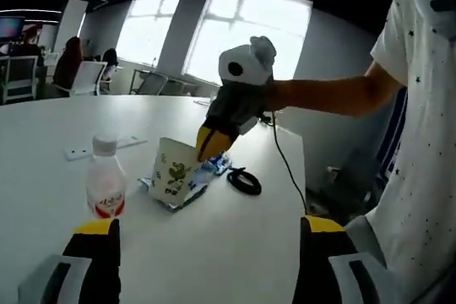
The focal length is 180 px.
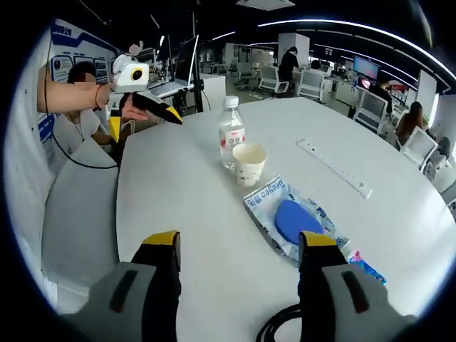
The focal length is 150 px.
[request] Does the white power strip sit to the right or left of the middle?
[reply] right
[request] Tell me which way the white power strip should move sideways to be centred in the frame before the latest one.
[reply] right
